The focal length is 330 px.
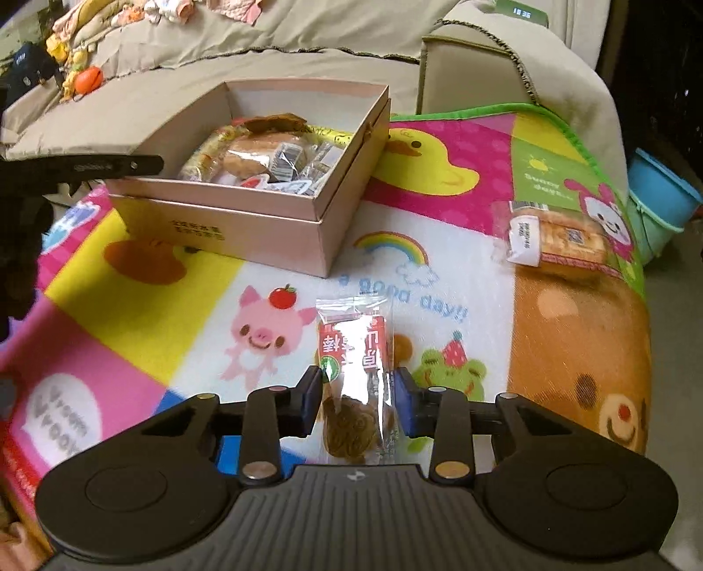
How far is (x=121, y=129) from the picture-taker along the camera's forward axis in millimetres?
632

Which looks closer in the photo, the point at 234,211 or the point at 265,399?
the point at 265,399

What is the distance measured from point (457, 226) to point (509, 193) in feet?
0.293

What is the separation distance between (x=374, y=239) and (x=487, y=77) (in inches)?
10.93

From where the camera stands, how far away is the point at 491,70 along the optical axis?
30.6 cm

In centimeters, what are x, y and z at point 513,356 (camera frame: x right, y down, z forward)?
(10.3, 3.8, 19.7)

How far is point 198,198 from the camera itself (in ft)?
0.648

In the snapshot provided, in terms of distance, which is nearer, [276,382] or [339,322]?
[339,322]

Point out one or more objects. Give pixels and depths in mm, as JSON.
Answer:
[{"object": "lollipop packet", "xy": [356, 352], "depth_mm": 149}, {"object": "pink box", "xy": [281, 229], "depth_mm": 200}, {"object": "bright cartoon mat", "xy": [145, 303], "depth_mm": 220}, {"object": "wrapped bun", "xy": [567, 244], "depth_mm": 211}]

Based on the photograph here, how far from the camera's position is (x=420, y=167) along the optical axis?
31.4 cm

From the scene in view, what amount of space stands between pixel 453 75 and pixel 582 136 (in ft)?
0.618

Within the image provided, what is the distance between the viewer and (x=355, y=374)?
143 millimetres

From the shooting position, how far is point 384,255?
24.6cm

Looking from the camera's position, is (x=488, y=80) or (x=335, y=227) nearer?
(x=335, y=227)

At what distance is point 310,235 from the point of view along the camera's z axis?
0.648 ft

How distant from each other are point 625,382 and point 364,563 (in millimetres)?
243

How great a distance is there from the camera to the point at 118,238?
0.848 feet

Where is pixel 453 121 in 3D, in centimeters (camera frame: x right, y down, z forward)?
(12.5, -22.8, 36.8)
